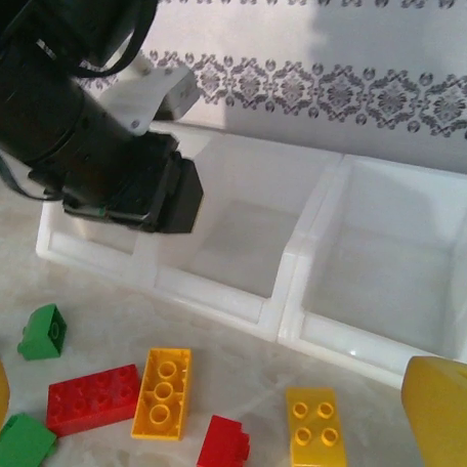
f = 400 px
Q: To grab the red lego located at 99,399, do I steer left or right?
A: left
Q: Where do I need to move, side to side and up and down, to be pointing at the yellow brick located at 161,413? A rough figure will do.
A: left 3 centimetres and down 16 centimetres
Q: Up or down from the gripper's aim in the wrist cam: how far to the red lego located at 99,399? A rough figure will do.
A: down 16 centimetres
